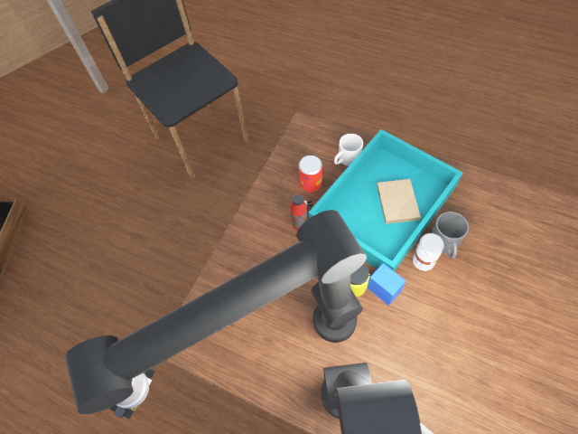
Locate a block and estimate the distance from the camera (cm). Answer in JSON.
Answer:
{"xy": [386, 284], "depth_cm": 123.7}

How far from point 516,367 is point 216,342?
807mm

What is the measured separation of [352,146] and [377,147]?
3.26 inches

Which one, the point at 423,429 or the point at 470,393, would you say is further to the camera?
the point at 470,393

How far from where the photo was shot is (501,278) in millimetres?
1314

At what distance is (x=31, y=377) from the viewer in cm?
204.7

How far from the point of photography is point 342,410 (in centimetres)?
61.5

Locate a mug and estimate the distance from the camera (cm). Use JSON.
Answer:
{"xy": [349, 145], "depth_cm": 156.0}

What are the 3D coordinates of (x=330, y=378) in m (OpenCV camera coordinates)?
(0.095, 0.366, 1.029)

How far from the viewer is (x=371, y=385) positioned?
0.652 metres

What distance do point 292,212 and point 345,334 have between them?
1.253ft

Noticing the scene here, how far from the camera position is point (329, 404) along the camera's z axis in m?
1.020

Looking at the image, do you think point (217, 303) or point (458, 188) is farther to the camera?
point (458, 188)

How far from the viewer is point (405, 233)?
1400 mm

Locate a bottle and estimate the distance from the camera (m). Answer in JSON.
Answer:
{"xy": [298, 212], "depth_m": 1.339}

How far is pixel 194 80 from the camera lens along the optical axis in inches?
89.16

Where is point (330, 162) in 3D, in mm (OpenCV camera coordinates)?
(141, -187, 1554)

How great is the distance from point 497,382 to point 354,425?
746 millimetres

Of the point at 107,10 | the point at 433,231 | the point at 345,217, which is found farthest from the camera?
the point at 107,10

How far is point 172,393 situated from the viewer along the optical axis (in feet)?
6.486

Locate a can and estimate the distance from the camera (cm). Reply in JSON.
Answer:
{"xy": [428, 251], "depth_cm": 123.8}
